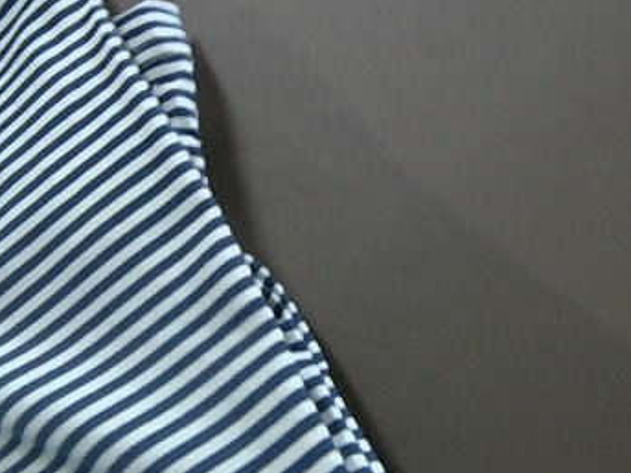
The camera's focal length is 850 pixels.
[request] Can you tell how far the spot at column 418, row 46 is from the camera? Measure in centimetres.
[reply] 23.9
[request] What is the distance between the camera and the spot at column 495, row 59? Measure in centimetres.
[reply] 23.2
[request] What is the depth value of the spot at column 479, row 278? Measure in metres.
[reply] 0.223
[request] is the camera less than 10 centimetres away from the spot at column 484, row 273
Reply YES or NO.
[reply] NO
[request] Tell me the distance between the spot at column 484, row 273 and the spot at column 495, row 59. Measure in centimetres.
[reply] 6.0
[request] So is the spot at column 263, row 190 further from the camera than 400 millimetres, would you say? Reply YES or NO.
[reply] NO
